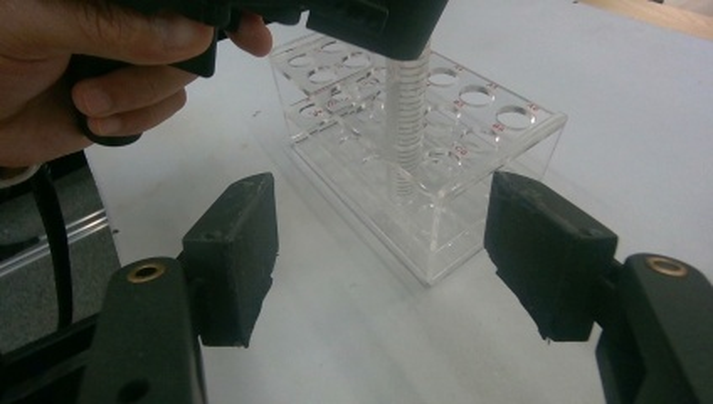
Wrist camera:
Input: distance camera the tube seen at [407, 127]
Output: It's 15.5 cm away.
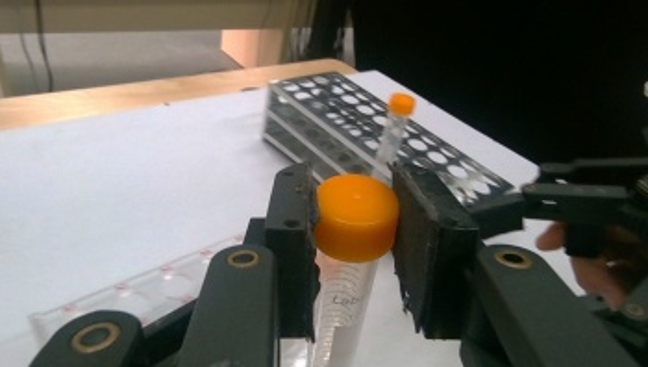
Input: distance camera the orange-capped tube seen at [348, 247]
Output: It's 9.6 cm away.
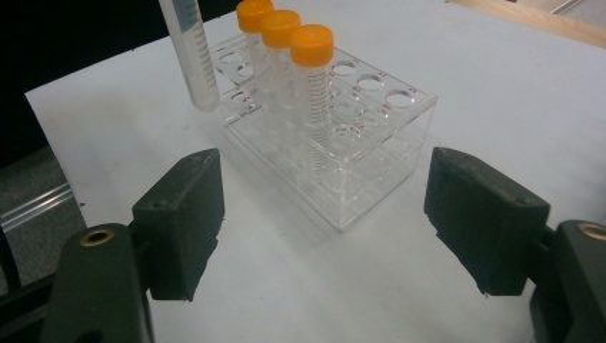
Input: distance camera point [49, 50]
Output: It's 83.8 cm away.
